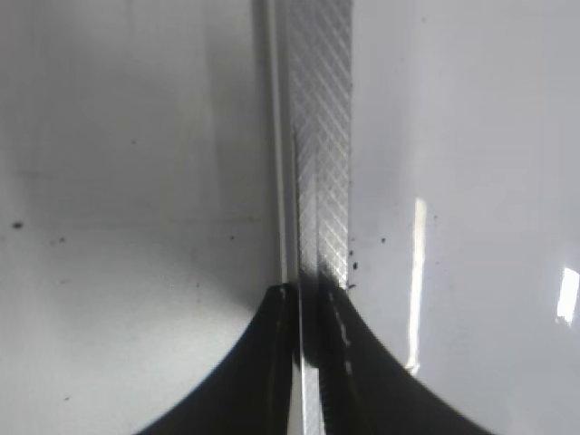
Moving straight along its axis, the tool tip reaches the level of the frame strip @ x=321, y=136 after 0.005 meters.
